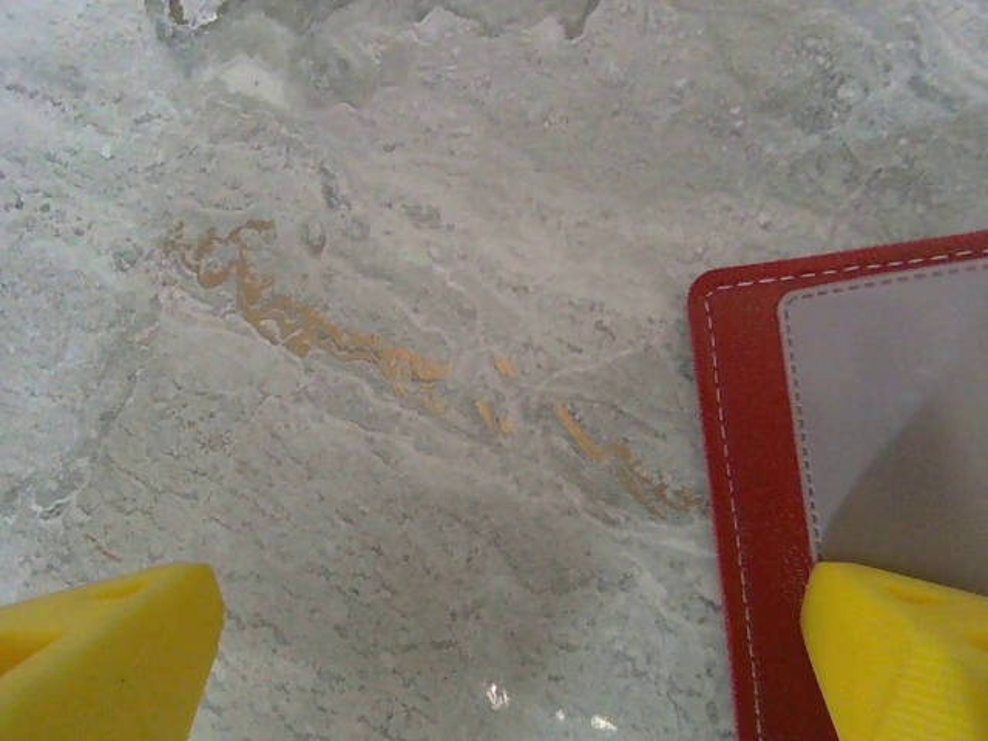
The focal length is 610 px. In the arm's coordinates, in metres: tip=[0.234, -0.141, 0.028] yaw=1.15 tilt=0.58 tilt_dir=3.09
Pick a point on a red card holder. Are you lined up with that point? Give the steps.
Red card holder: pixel (749, 397)
Where the gripper would land: (530, 574)
Gap right in the picture: about 0.038 m
Gap up in the picture: about 0.031 m
Picture right, in the arm's axes = (cos(yaw), sin(yaw)) = (cos(1.15), sin(1.15)) = (0.408, 0.913)
Picture up, in the arm's axes = (-sin(yaw), cos(yaw)) = (-0.913, 0.408)
Move = gap right * picture right + gap up * picture up = 0.038 * (0.408, 0.913) + 0.031 * (-0.913, 0.408) = (-0.013, 0.047) m
Target = tip + move = (0.234, -0.141) + (-0.013, 0.047) = (0.221, -0.094) m
Length of the move = sqrt((-0.013)^2 + 0.047^2) = 0.049 m
Lined up (within 0.02 m)? 0.049 >= 0.02, so no
